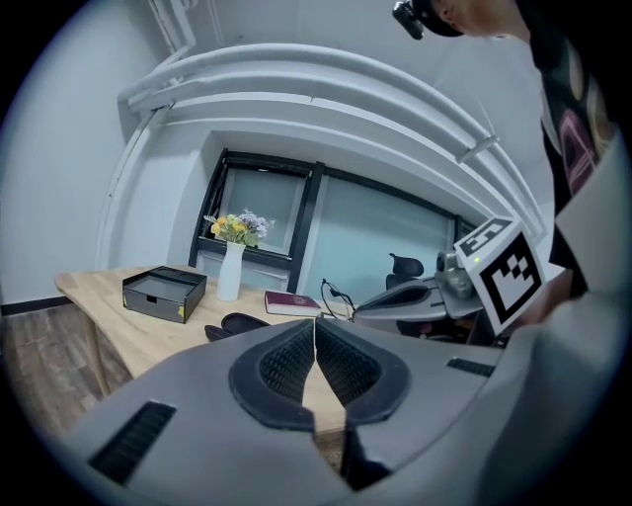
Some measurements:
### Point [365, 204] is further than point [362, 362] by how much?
122 centimetres

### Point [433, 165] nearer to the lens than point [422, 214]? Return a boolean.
true

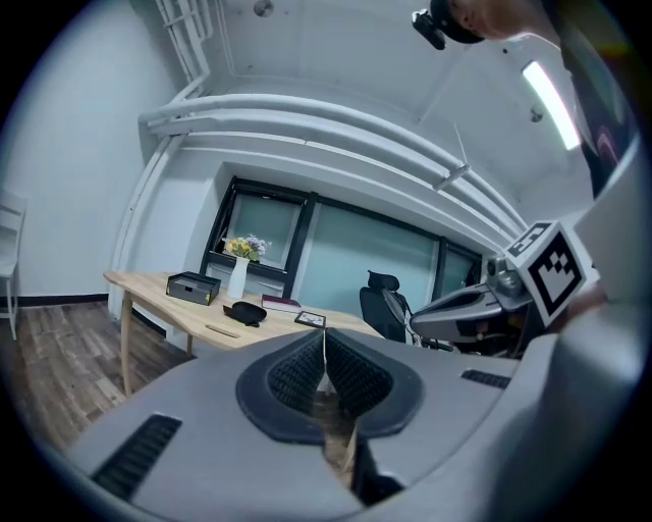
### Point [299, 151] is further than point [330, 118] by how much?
38 centimetres

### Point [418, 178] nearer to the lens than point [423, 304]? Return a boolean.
true

